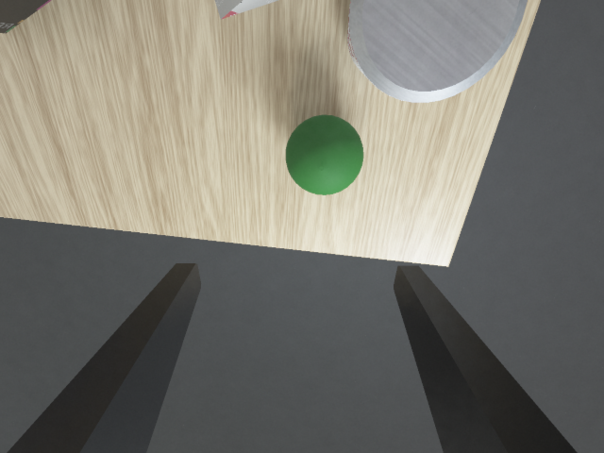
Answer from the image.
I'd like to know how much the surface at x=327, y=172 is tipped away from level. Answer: 10 deg
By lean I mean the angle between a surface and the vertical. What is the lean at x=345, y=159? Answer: 54 deg
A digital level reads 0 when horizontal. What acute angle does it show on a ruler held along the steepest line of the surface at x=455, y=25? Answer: 0 deg
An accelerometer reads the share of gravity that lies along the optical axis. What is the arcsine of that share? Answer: 60 deg
